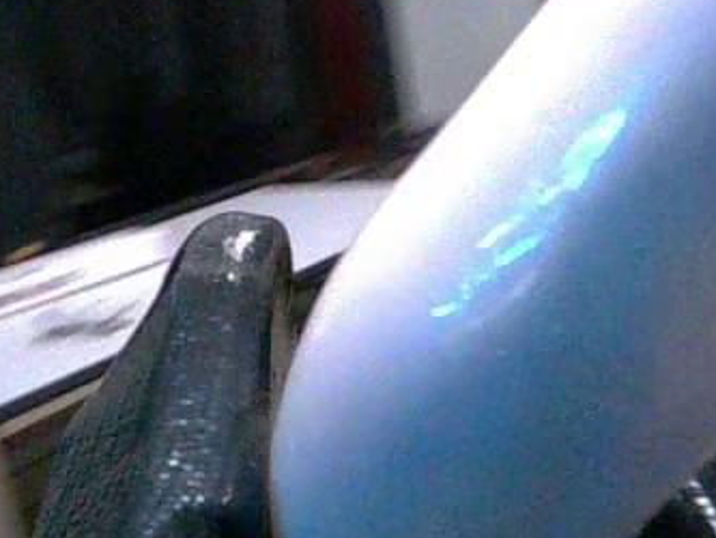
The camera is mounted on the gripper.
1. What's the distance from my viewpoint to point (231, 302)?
7.4cm
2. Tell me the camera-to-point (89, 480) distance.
6.0cm
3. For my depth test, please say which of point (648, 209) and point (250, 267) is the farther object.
Point (250, 267)
